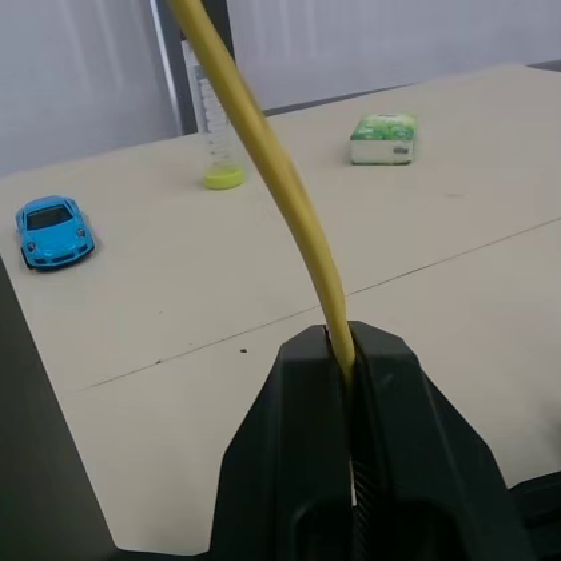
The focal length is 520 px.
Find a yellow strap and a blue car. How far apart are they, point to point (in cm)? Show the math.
Yellow strap: pixel (274, 163), depth: about 6.4 cm
Blue car: pixel (54, 233), depth: about 36.3 cm
Difference across the image: about 16.5 cm
Depth difference = 36.3 - 6.4 = 29.9 cm
Total distance = sqrt(difference across the image^2 + depth difference^2) = sqrt(16.5^2 + 29.9^2) = 34.2 cm
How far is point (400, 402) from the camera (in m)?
0.068
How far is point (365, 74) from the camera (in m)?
0.870
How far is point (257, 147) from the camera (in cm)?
6.3
